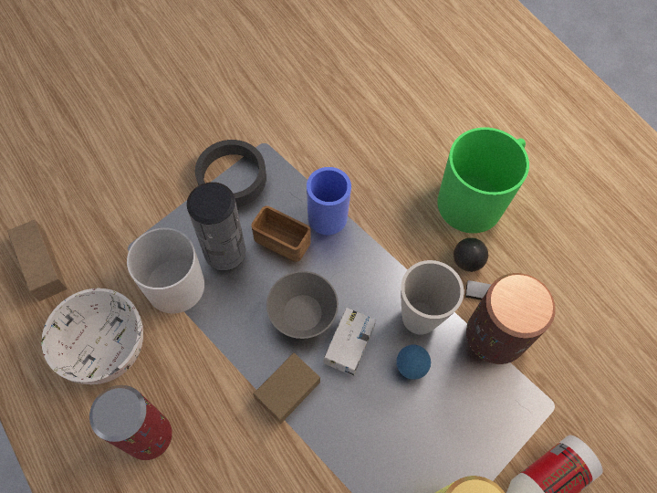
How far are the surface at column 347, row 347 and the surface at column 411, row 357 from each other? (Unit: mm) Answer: 75
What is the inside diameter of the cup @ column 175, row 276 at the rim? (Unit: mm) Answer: 73
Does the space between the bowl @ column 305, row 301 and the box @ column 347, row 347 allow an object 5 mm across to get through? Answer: yes
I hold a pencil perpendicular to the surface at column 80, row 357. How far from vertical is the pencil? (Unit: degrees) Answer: 0
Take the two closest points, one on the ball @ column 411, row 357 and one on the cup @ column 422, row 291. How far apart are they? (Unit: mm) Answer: 17
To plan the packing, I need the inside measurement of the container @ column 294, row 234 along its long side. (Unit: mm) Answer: 63
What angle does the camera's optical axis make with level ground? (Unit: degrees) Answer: 64
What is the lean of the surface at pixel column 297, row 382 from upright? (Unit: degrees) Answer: 90
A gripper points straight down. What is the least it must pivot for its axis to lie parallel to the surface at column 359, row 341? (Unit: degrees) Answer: 90
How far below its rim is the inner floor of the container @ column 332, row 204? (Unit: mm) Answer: 75
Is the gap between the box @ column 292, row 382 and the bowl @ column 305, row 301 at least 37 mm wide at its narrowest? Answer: no
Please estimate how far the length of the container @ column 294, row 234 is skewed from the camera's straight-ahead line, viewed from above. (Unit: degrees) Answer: 64
